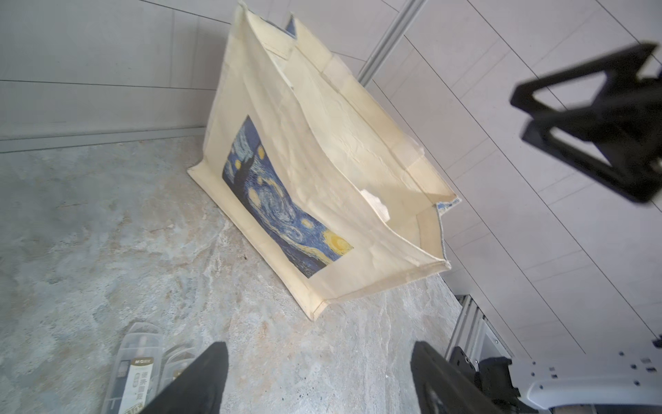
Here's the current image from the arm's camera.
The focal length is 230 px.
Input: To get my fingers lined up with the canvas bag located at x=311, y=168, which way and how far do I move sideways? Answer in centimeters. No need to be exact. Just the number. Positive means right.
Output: -1
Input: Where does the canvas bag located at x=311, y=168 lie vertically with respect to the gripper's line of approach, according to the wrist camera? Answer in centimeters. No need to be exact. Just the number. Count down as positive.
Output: -2
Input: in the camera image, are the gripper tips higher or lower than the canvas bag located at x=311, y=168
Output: lower
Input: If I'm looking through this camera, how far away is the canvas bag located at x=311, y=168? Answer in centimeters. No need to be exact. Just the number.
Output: 25
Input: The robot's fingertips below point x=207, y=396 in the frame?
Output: no
